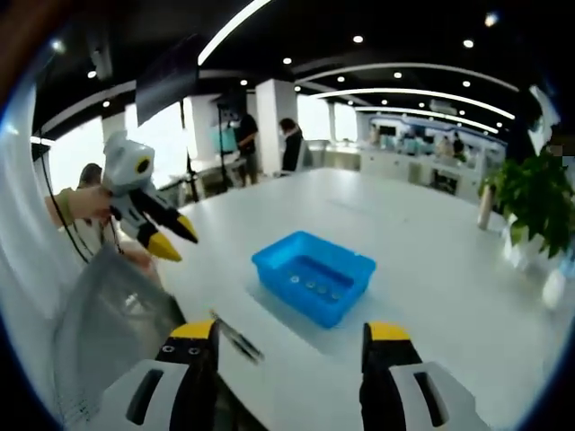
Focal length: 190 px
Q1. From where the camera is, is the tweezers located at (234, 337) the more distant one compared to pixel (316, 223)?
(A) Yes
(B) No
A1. (B)

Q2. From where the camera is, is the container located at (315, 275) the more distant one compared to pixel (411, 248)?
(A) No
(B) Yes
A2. (A)

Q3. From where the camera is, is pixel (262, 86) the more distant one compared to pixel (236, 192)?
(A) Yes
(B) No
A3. (A)

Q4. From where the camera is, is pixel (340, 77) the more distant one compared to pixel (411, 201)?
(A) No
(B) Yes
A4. (B)

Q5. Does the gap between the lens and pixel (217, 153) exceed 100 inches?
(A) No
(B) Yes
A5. (A)

